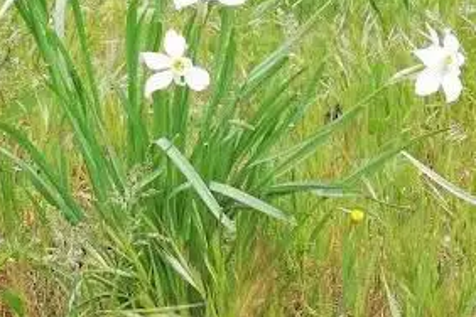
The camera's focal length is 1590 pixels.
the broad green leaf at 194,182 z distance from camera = 102.6cm
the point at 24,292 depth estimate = 111.9cm
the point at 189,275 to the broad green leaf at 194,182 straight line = 8.2cm
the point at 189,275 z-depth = 107.5cm
